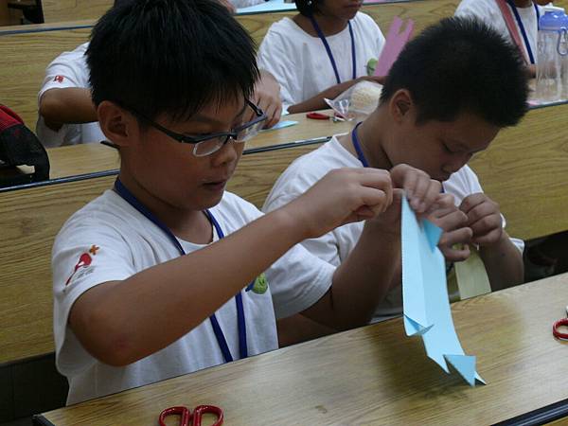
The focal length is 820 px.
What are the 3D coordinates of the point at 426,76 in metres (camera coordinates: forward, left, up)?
(1.50, -0.26, 0.25)

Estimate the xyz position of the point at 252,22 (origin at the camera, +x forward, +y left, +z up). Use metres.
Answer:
(3.27, 0.13, 0.76)

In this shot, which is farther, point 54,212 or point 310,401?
point 54,212

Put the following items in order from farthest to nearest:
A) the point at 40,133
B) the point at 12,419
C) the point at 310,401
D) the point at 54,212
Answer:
the point at 40,133, the point at 12,419, the point at 54,212, the point at 310,401

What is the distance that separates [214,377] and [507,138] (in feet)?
5.10

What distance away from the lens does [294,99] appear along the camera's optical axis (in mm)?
2980

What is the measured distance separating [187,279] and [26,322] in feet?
3.41

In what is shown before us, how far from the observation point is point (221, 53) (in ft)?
3.29

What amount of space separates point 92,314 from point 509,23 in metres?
2.69

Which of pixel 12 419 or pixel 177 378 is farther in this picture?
pixel 12 419

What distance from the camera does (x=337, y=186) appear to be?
930 millimetres

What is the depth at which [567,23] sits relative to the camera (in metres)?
2.74

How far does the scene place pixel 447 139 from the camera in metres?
1.42

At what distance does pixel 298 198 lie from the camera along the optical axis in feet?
3.10

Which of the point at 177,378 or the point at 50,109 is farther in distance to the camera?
the point at 50,109

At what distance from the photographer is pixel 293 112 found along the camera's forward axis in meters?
2.79

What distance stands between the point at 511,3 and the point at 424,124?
1986 mm

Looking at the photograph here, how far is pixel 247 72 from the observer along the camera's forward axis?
1024 millimetres

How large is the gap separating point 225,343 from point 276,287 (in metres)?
0.19

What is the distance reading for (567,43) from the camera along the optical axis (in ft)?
8.77

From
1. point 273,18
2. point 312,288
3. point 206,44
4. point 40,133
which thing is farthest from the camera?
point 273,18

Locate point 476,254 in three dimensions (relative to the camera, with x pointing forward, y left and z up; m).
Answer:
(1.30, -0.31, -0.07)

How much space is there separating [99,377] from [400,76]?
2.78ft
